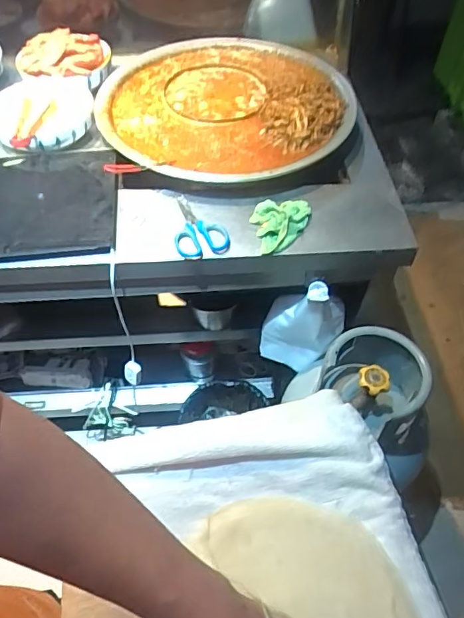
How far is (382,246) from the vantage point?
89.9 cm

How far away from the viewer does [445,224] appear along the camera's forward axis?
2.121 meters

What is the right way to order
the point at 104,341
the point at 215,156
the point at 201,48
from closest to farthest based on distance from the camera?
the point at 215,156 → the point at 104,341 → the point at 201,48

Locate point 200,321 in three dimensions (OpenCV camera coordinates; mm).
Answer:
(-75, 31, 1170)

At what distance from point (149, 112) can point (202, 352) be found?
609 millimetres

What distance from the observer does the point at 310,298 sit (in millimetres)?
1004

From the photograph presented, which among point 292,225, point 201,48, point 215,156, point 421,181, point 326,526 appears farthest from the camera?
point 421,181

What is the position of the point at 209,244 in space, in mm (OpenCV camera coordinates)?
(-43, -124, 936)

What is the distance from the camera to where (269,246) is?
0.910 m

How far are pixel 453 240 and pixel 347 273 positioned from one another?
1287mm

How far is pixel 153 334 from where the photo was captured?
1.207 metres

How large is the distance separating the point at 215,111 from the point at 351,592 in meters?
0.999

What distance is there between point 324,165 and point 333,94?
0.256 metres

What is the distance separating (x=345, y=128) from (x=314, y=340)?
47.2cm

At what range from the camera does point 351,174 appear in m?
1.094

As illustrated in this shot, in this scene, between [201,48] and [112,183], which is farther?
[201,48]

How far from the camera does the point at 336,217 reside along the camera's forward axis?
3.242ft

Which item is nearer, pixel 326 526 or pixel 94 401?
pixel 326 526

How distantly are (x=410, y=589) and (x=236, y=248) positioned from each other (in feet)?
1.996

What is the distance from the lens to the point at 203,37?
4.437 feet

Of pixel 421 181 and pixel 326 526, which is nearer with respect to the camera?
pixel 326 526

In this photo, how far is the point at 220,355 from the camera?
1426 millimetres

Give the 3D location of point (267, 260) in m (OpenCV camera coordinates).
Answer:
(0.066, -0.091, 0.908)
